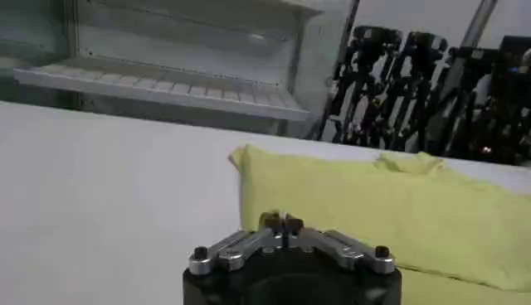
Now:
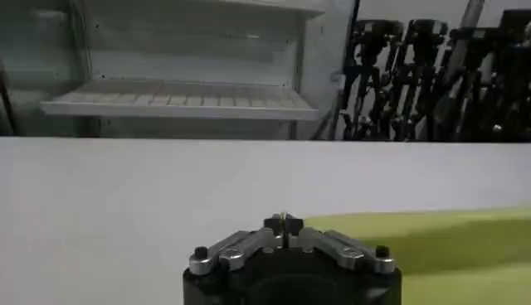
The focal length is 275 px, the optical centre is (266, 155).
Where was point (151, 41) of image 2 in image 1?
[145, 23]
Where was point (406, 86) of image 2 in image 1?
[401, 98]
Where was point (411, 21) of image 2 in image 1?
[410, 33]
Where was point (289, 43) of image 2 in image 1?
[286, 41]
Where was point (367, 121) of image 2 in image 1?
[358, 129]
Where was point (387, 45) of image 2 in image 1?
[384, 54]
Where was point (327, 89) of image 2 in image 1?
[320, 92]
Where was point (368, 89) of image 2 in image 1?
[362, 96]
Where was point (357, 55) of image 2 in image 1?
[353, 62]
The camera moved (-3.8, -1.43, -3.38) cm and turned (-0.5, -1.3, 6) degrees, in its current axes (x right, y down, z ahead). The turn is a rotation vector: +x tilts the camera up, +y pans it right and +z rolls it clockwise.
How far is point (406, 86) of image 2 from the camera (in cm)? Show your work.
Match in image 1: (401, 98)
Lens distortion: small
Without the rotation = (401, 98) rotated by (0.5, 1.3, -6) degrees = (402, 81)
Shift in y = 81 - 86 = -5 px, too small to triangulate
Depth ≈ 120.7 cm
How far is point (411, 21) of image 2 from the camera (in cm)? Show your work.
Match in image 1: (410, 33)
Lens distortion: small
Without the rotation = (410, 33) rotated by (0.5, 1.3, -6) degrees = (405, 14)
Shift in y = 14 - 21 = -7 px, too small to triangulate
Depth ≈ 106.9 cm
